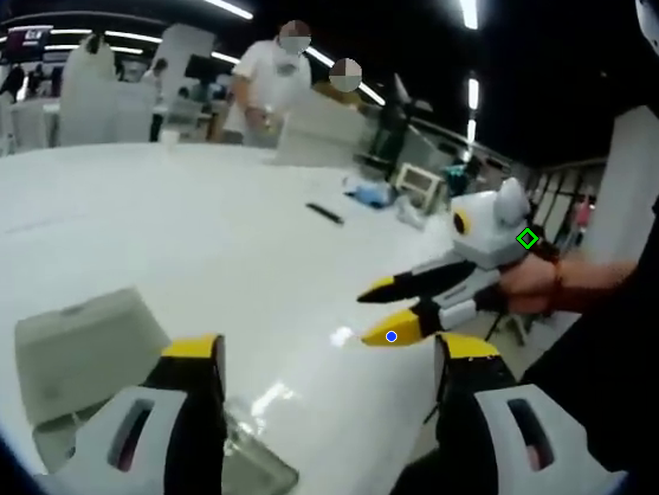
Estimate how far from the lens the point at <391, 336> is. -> 20.6 centimeters
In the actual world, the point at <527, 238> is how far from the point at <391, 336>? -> 16.1 centimeters
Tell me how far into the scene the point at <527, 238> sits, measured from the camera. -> 18.6 centimeters
